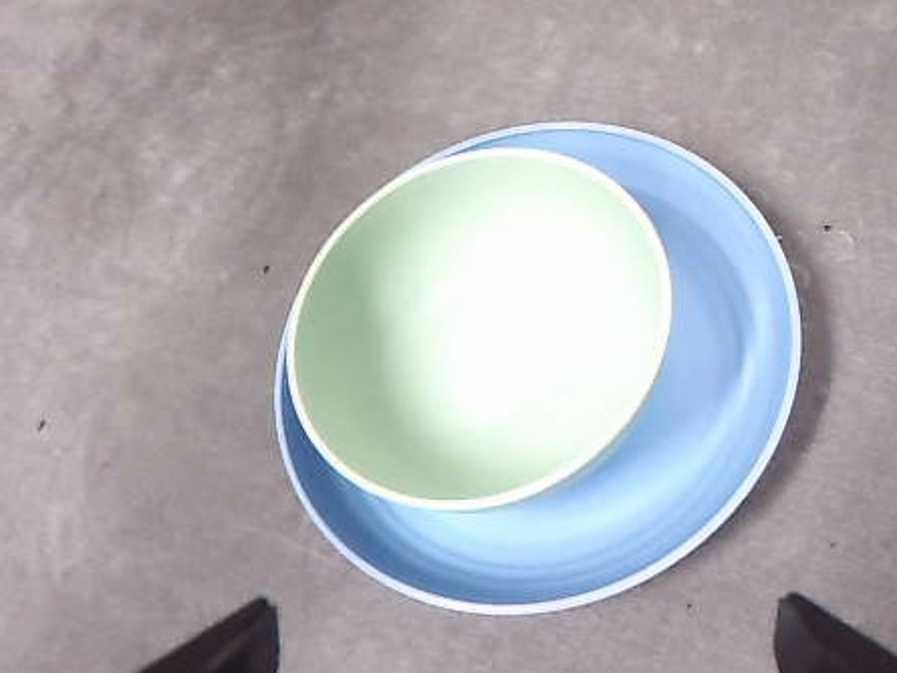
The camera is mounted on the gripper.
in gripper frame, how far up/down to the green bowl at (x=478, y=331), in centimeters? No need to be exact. 3 down
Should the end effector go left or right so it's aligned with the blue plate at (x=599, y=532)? right
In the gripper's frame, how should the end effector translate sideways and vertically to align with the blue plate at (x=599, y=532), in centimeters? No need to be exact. 3 to the right; 9 down
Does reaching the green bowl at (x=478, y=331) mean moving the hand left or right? left
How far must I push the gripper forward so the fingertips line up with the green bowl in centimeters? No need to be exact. 26
